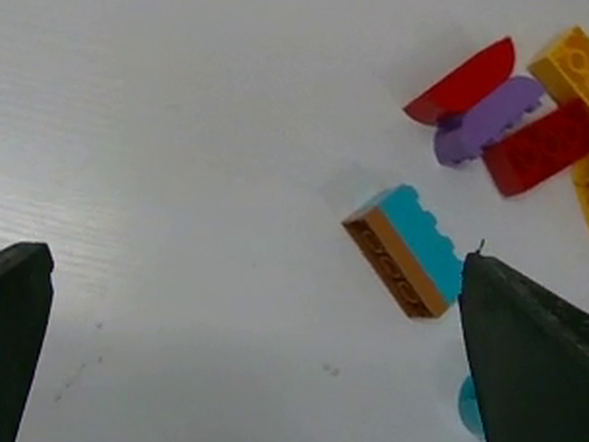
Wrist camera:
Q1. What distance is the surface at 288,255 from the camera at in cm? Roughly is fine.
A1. 39 centimeters

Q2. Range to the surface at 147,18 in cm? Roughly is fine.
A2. 38 centimeters

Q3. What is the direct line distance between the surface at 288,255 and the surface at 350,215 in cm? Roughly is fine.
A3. 4 centimeters

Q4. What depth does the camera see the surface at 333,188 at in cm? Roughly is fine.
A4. 40 centimeters

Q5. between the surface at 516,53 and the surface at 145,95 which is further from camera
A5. the surface at 516,53

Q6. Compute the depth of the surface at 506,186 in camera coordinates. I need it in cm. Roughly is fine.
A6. 42 centimeters

